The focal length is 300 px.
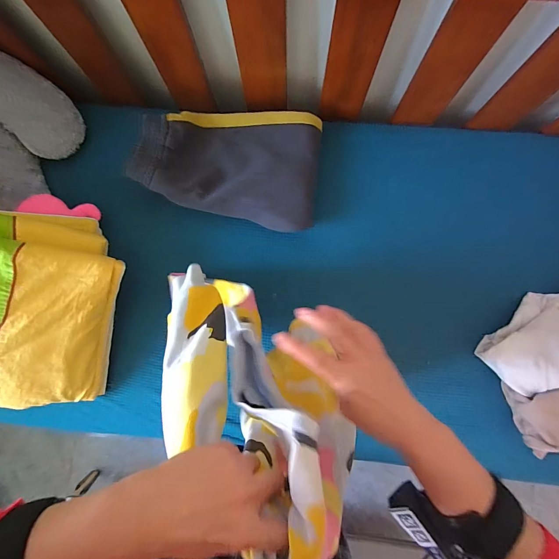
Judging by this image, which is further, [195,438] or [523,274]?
[523,274]

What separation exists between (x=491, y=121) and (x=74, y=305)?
3.018 ft

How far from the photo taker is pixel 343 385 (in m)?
0.279

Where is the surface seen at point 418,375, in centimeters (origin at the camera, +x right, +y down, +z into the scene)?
(33.8, 23.3, 73.2)

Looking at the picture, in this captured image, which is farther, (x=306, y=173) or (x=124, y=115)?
(x=124, y=115)

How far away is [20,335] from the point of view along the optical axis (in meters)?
0.523

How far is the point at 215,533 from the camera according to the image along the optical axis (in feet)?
0.703

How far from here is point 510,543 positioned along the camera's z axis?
230 millimetres

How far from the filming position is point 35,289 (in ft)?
1.704

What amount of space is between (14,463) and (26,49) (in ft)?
4.326

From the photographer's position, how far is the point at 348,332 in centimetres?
30.6

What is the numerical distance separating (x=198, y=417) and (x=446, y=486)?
22.4 centimetres

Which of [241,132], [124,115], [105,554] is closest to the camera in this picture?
[105,554]

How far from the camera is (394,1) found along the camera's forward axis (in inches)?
16.73

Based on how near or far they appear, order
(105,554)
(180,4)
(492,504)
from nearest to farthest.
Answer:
(105,554), (492,504), (180,4)

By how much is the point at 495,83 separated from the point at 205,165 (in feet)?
1.975

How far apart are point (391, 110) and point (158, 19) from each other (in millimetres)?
482

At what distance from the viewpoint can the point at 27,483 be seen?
109.6cm

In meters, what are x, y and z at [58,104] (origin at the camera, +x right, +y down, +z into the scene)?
(-0.470, -0.372, 0.641)

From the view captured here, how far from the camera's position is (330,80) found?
22.74 inches

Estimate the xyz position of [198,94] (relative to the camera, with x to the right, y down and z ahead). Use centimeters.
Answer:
(-17.4, -39.7, 64.9)

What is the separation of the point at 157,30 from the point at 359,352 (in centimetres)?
60.6

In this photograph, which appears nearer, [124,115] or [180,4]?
[180,4]
